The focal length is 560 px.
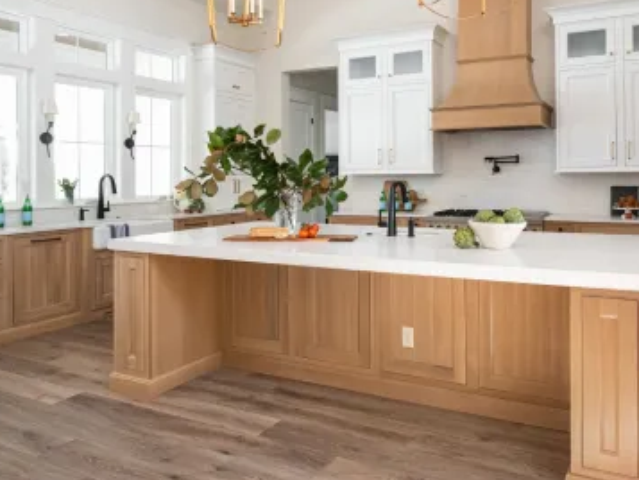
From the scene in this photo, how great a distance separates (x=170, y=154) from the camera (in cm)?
641

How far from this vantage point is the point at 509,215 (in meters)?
2.36

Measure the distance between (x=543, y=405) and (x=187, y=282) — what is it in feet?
6.60

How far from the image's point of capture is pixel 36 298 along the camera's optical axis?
15.4ft

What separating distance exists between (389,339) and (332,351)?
1.21ft

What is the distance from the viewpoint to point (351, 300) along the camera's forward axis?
10.1ft

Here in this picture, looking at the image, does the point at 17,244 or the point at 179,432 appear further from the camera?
the point at 17,244

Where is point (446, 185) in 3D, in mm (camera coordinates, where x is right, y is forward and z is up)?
(1320, 5584, 567)

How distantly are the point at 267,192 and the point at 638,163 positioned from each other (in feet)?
10.5

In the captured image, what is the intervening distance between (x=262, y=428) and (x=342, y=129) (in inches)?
143

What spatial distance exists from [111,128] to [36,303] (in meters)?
1.87

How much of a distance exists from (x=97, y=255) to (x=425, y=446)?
3.52 m

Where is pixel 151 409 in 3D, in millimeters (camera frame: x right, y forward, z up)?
(-810, 3126, -822)

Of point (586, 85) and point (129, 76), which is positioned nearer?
point (586, 85)

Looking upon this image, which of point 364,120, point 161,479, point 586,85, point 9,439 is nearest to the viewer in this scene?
point 161,479

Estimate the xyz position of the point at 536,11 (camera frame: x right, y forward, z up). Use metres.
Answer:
(2.05, 4.81, 2.17)

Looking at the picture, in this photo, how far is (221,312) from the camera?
363cm

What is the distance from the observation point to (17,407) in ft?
10.8

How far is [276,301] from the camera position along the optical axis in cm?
339

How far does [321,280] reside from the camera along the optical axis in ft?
10.3

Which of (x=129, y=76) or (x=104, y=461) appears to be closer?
(x=104, y=461)

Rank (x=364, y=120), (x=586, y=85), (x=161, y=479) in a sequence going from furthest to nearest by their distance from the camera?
(x=364, y=120), (x=586, y=85), (x=161, y=479)

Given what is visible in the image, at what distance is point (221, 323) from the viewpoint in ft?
11.9
